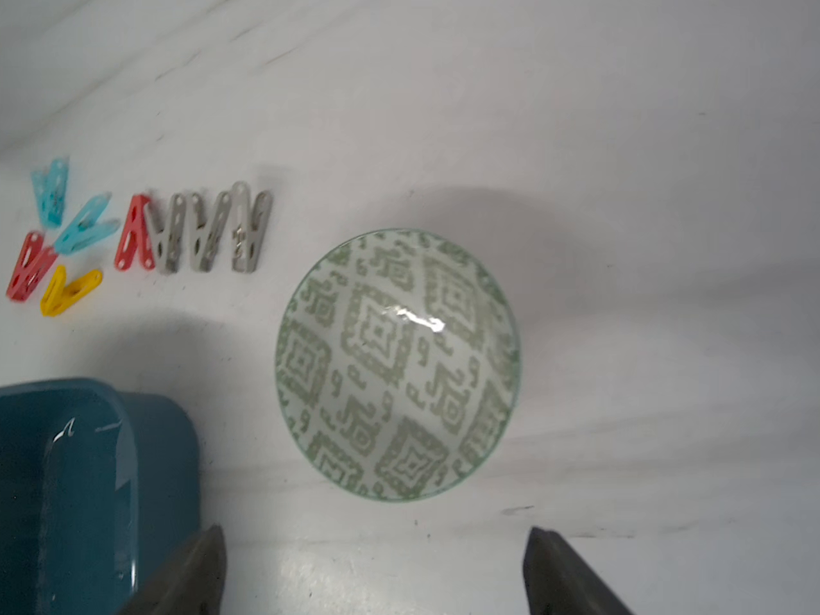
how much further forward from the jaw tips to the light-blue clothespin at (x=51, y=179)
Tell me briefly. About 12.8 inches, forward only.
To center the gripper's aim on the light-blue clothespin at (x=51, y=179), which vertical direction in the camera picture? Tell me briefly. Should be up.
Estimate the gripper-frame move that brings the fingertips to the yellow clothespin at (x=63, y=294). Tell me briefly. It's 10.1 inches left, 2.3 inches down and 10.0 inches forward.
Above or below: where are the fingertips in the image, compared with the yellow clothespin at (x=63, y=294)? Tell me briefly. In the image, the fingertips are below the yellow clothespin at (x=63, y=294).
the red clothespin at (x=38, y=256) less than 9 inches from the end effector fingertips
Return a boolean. False
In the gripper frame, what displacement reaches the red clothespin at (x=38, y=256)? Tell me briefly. Move 11.3 inches left, 1.5 inches down and 10.9 inches forward.
